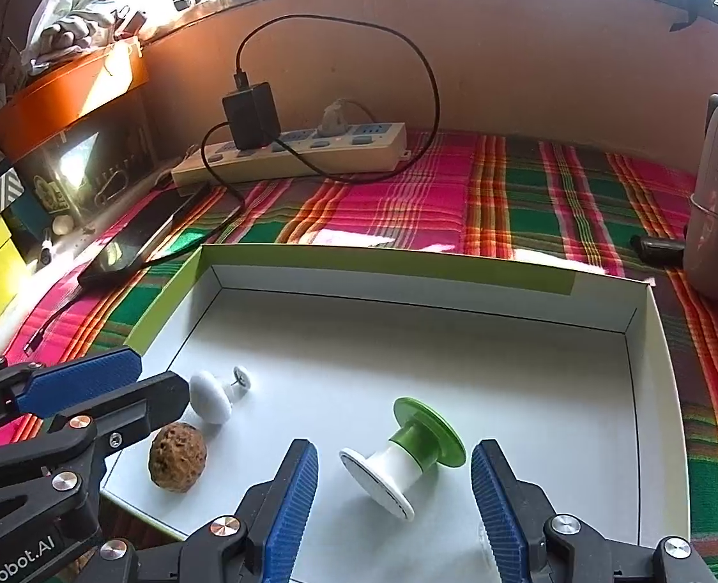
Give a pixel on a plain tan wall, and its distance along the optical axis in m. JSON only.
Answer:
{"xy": [554, 51], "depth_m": 0.314}

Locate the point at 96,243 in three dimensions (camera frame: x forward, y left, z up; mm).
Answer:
(366, 292, 64)

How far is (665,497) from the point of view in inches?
3.50

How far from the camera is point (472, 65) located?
1.180 ft

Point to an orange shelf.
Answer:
(68, 94)

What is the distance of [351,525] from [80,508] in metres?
0.096

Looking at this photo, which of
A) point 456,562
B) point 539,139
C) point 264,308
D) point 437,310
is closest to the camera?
point 456,562

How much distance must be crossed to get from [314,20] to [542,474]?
1.564ft

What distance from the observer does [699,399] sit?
132 mm

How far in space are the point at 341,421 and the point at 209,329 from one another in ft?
0.337

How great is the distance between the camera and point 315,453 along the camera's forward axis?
4.32 inches

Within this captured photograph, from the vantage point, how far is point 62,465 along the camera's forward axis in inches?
2.88

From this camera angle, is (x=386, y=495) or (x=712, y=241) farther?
(x=712, y=241)

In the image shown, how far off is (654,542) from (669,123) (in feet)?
1.389

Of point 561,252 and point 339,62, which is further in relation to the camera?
point 339,62

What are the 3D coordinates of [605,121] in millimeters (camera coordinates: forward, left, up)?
(338, -259, 198)

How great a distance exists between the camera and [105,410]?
0.332ft

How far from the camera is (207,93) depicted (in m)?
0.469

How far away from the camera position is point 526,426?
142mm
